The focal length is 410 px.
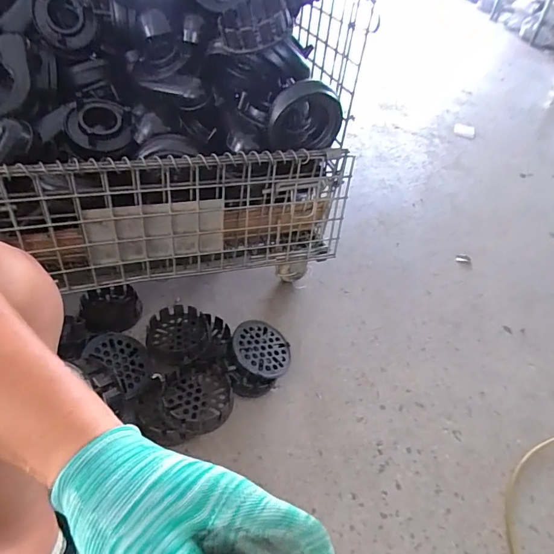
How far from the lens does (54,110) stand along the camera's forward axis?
0.760m

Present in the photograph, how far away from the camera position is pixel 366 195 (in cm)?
143.1

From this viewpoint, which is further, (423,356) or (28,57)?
(423,356)

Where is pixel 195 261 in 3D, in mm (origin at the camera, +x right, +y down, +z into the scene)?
(-176, -35, 890)

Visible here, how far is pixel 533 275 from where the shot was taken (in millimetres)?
1224

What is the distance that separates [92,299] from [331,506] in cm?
67.4

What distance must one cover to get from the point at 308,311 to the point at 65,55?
30.99 inches

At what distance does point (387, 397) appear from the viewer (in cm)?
86.2

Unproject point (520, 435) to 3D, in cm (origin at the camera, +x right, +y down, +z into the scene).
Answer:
(48.9, 31.8, 82.6)

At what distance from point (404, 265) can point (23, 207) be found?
3.064 feet

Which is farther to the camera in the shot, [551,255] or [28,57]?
[551,255]

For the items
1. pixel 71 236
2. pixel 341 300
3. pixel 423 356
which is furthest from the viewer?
pixel 341 300

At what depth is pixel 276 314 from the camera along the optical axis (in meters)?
1.014

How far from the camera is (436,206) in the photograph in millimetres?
1436

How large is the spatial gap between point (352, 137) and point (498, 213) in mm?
617

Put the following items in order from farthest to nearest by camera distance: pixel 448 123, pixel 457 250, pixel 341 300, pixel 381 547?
1. pixel 448 123
2. pixel 457 250
3. pixel 341 300
4. pixel 381 547

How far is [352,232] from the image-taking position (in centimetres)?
124.7

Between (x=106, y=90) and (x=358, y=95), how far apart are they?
1.301 metres

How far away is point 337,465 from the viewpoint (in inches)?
29.60

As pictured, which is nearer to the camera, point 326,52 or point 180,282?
point 326,52

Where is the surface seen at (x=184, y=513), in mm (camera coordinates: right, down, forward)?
(-44, 114, 199)

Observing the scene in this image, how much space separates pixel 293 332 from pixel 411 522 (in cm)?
44.3

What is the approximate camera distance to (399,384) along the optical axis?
0.890 m
